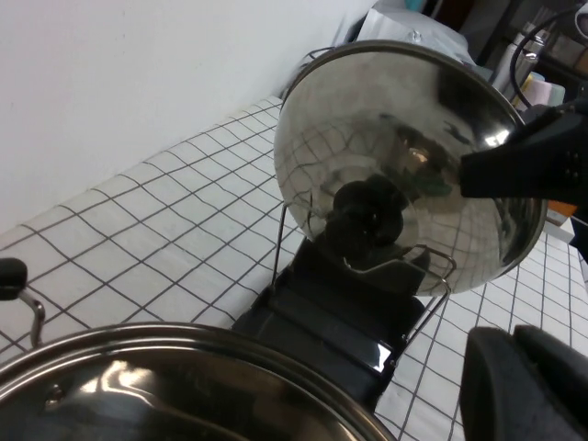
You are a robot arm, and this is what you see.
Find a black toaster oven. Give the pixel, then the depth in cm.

Black toaster oven not found

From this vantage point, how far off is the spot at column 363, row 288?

56.9 cm

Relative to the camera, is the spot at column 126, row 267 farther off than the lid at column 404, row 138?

Yes

